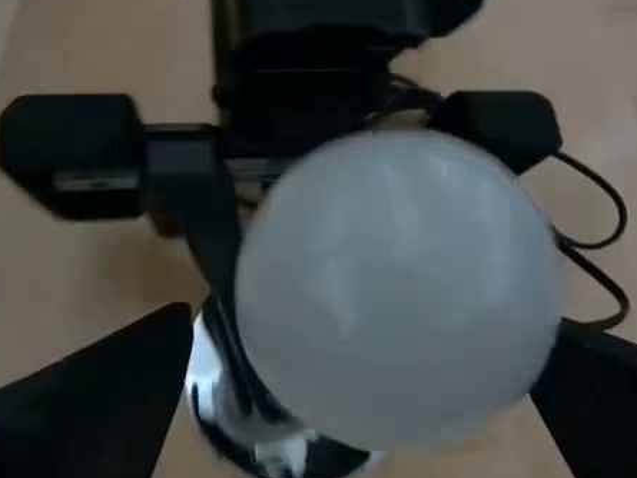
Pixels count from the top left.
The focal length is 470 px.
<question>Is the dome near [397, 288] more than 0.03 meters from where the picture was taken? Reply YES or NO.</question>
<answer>YES.</answer>
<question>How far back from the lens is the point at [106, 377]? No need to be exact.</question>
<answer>0.07 meters.</answer>
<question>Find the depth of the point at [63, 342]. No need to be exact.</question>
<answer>0.19 meters.</answer>
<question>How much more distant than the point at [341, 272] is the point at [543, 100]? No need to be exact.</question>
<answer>0.08 meters.</answer>
